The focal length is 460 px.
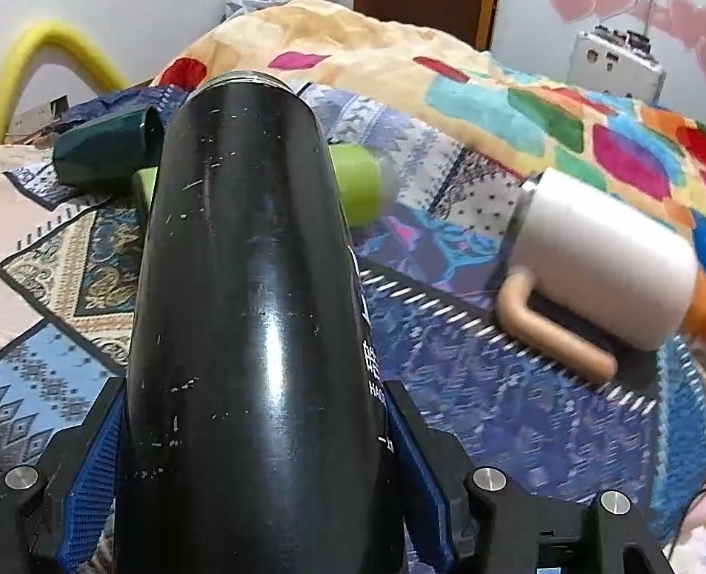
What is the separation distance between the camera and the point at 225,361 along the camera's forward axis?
88 mm

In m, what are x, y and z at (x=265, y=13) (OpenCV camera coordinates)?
(-0.151, -0.554, 0.801)

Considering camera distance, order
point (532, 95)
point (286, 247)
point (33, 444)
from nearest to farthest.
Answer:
point (286, 247), point (33, 444), point (532, 95)

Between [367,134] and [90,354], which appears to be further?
[367,134]

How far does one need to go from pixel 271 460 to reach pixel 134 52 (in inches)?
66.30

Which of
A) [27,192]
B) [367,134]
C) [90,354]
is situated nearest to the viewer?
[90,354]

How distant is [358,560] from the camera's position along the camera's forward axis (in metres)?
0.071

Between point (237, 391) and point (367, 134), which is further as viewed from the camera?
point (367, 134)

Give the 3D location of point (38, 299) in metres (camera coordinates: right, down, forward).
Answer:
(-0.196, 0.009, 0.240)

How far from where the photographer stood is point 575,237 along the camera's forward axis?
0.267m

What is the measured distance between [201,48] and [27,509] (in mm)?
857

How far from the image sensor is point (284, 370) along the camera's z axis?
89 mm

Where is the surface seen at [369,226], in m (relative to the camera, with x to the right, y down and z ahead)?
(0.013, -0.046, 0.355)

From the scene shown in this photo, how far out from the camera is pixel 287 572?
0.065 m

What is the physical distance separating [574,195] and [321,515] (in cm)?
27.1

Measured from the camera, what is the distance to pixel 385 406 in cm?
10.6

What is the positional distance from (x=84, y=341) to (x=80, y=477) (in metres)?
0.186

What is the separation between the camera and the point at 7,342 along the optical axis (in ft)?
0.690

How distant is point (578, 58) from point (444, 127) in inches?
52.15

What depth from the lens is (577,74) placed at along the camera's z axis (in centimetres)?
144.6

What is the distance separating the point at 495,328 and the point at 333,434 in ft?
0.743

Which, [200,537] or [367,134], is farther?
[367,134]

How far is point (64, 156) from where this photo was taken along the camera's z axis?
30.5 centimetres
